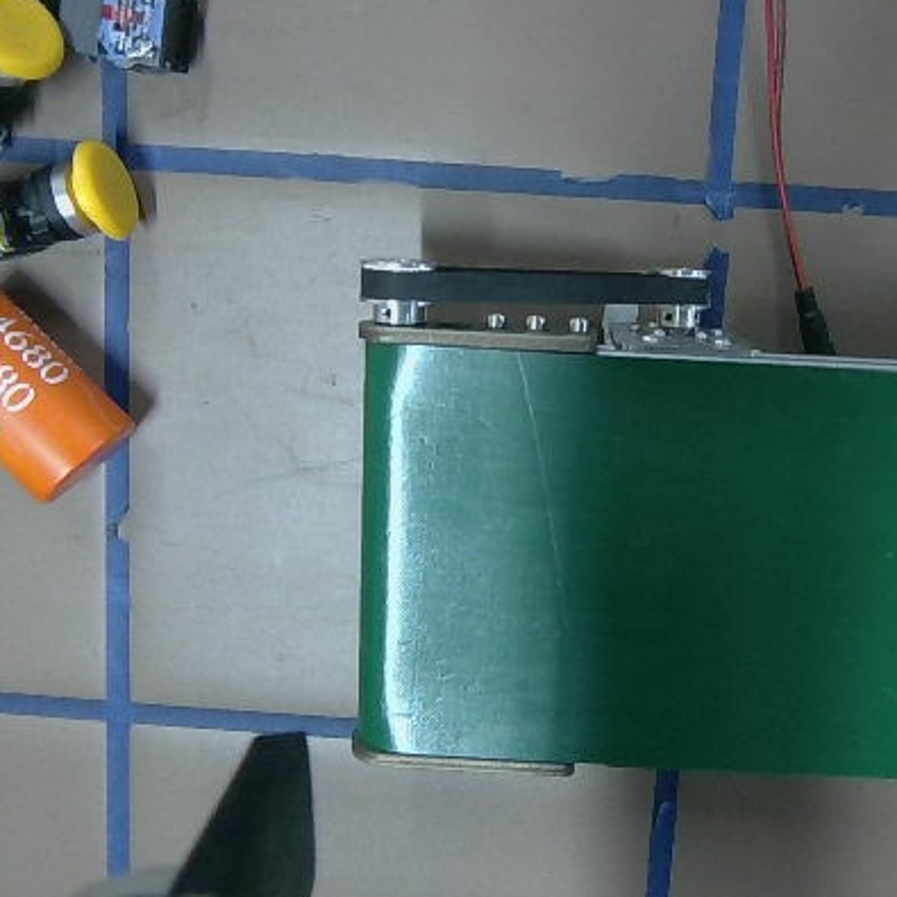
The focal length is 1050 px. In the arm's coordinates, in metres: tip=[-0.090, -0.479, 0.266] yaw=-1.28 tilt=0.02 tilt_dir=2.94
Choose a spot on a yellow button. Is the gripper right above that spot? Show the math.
Yellow button: pixel (3, 26)
Where the gripper would land: (589, 462)
Error right in the image ≈ -0.199 m
Error up in the image ≈ 0.152 m
Image right, in the arm's axes = (cos(yaw), sin(yaw)) = (cos(-1.28), sin(-1.28)) = (0.287, -0.958)
Image up, in the arm's axes = (-sin(yaw), cos(yaw)) = (0.958, 0.287)
Move = error right × image right + error up × image up = -0.199 × (0.287, -0.958) + 0.152 × (0.958, 0.287) = (0.089, 0.234) m
New position = tip + move = (-0.090, -0.479) + (0.089, 0.234) = (-0.001, -0.245) m
Distance to move = √(0.089² + 0.234²) = 0.250 m
Lined up (within 0.02 m)? 0.250 ≥ 0.02, so no
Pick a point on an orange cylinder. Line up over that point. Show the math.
Orange cylinder: pixel (3, 380)
Where the gripper would land: (589, 462)
Error right in the image ≈ -0.215 m
Error up in the image ≈ 0.027 m
Image right, in the arm's axes = (cos(yaw), sin(yaw)) = (cos(-1.28), sin(-1.28)) = (0.287, -0.958)
Image up, in the arm's axes = (-sin(yaw), cos(yaw)) = (0.958, 0.287)
Move = error right × image right + error up × image up = -0.215 × (0.287, -0.958) + 0.027 × (0.958, 0.287) = (-0.036, 0.214) m
New position = tip + move = (-0.090, -0.479) + (-0.036, 0.214) = (-0.126, -0.265) m
Distance to move = √((-0.036)² + 0.214²) = 0.217 m
Lined up before the move (within 0.02 m)? 0.217 ≥ 0.02, so no
